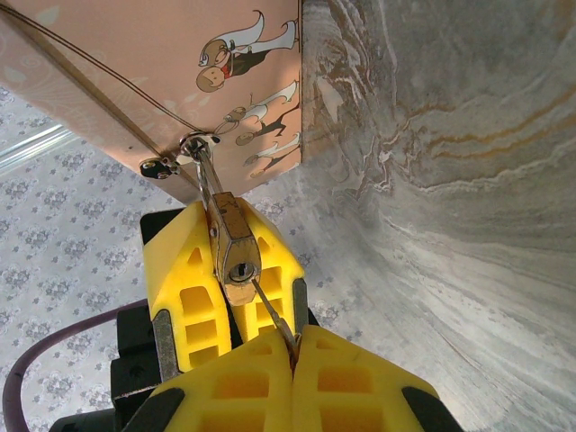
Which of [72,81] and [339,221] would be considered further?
[339,221]

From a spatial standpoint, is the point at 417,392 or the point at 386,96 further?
the point at 386,96

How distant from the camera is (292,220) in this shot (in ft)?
2.319

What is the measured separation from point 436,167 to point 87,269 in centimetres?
77.1

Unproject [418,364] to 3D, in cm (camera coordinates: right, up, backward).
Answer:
(8.4, -9.6, -22.6)

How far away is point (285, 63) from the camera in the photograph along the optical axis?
14.0 centimetres

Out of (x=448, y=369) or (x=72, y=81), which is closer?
(x=72, y=81)

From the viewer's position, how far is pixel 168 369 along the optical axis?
0.123m

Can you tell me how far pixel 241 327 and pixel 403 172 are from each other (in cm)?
8.4

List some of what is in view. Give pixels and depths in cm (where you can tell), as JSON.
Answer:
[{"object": "small brass padlock", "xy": [232, 247], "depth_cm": 10.4}, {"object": "keyhole", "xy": [240, 271], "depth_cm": 11.2}, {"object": "key", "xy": [271, 310]}]

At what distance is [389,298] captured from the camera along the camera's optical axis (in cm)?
21.1

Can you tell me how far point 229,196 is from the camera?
0.381 ft

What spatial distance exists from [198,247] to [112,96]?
5.5 centimetres

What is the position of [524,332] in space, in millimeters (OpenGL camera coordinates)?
(58, -29, -85)

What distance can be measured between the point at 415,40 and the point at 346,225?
0.533ft

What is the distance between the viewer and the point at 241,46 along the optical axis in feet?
0.390

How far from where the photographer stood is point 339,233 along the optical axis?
26.4 centimetres

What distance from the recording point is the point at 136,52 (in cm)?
10.1
